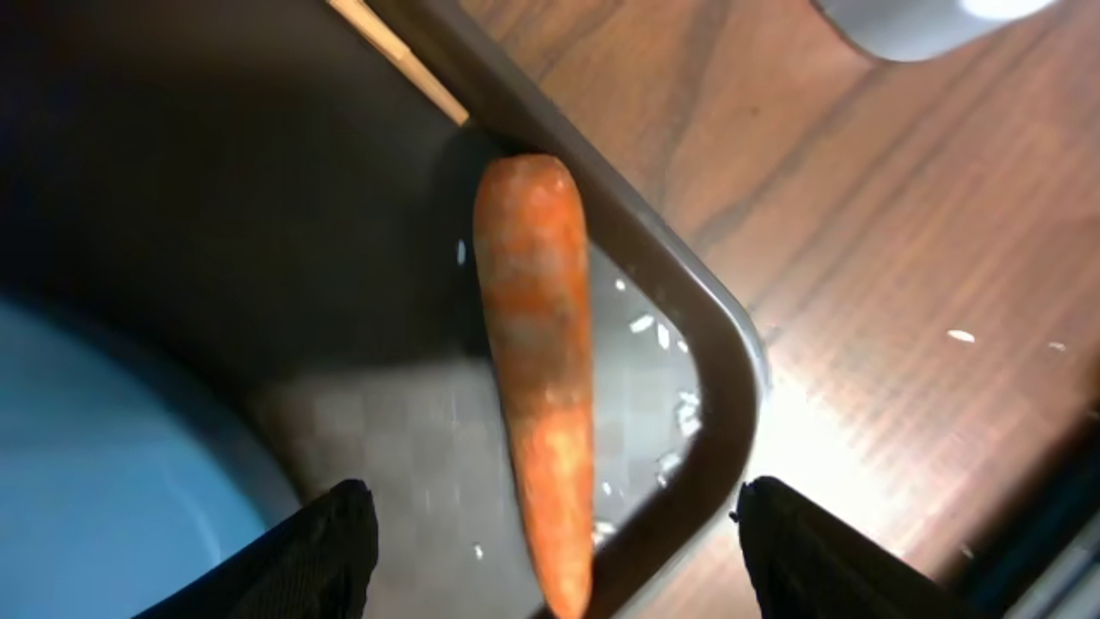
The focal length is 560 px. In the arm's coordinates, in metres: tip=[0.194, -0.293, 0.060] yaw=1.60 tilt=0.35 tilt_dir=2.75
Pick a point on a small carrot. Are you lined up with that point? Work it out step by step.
Small carrot: at (537, 379)
Where the gripper would land: (524, 425)
Error right in the picture ~ 0.002 m
Error up in the picture ~ 0.012 m
Picture right, in the arm's axes = (cos(yaw), sin(yaw)) = (cos(1.60), sin(1.60)) = (-0.029, 1.000)
Picture up, in the arm's axes = (-sin(yaw), cos(yaw)) = (-1.000, -0.029)
Move = error right * picture right + error up * picture up = 0.002 * (-0.029, 1.000) + 0.012 * (-1.000, -0.029) = (-0.012, 0.002) m
Target = tip + move = (0.194, -0.293) + (-0.012, 0.002) = (0.182, -0.291) m
Length of the move = sqrt((-0.012)**2 + 0.002**2) = 0.012 m
Lined up (within 0.02 m)? 0.012 < 0.02, so yes
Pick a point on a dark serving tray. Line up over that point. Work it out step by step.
Dark serving tray: at (731, 351)
Where the gripper would land: (524, 425)
Error right in the picture ~ 0.058 m
Error up in the picture ~ 0.015 m
Picture right, in the arm's axes = (cos(yaw), sin(yaw)) = (cos(1.60), sin(1.60)) = (-0.029, 1.000)
Picture up, in the arm's axes = (-sin(yaw), cos(yaw)) = (-1.000, -0.029)
Move = error right * picture right + error up * picture up = 0.058 * (-0.029, 1.000) + 0.015 * (-1.000, -0.029) = (-0.017, 0.058) m
Target = tip + move = (0.194, -0.293) + (-0.017, 0.058) = (0.177, -0.235) m
Length of the move = sqrt((-0.017)**2 + 0.058**2) = 0.060 m
Lined up before the move (within 0.02 m)? 0.060 >= 0.02, so no
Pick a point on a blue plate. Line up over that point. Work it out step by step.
Blue plate: at (103, 482)
Where the gripper would land: (524, 425)
Error right in the picture ~ -0.107 m
Error up in the picture ~ -0.018 m
Picture right, in the arm's axes = (cos(yaw), sin(yaw)) = (cos(1.60), sin(1.60)) = (-0.029, 1.000)
Picture up, in the arm's axes = (-sin(yaw), cos(yaw)) = (-1.000, -0.029)
Move = error right * picture right + error up * picture up = -0.107 * (-0.029, 1.000) + (-0.018) * (-1.000, -0.029) = (0.021, -0.106) m
Target = tip + move = (0.194, -0.293) + (0.021, -0.106) = (0.215, -0.399) m
Length of the move = sqrt(0.021**2 + (-0.106)**2) = 0.108 m
Lined up before the move (within 0.02 m)? 0.108 >= 0.02, so no
